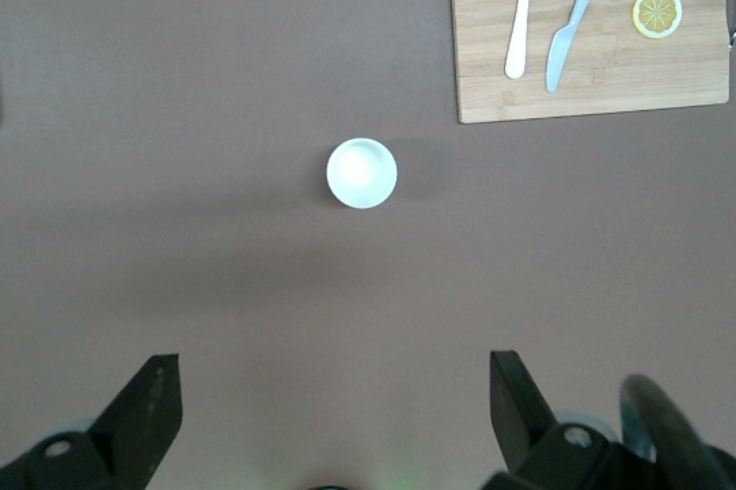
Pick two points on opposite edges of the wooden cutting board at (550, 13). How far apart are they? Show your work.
Physical span: about 32.9 cm
Opposite edges: (453, 20), (726, 1)
Span in the image = sqrt((726 - 453)^2 + (20 - 1)^2) = 274 px
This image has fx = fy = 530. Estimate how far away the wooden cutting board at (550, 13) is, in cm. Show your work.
Distance = focal length * physical span / span in the image = 530 * 32.9 / 274 = 63.6 cm
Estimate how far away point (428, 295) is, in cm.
67.6
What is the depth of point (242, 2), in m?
0.623
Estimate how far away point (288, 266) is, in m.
0.667
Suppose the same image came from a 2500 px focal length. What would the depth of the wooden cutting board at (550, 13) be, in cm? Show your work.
Distance = focal length * physical span / span in the image = 2500 * 32.9 / 274 = 300.2 cm
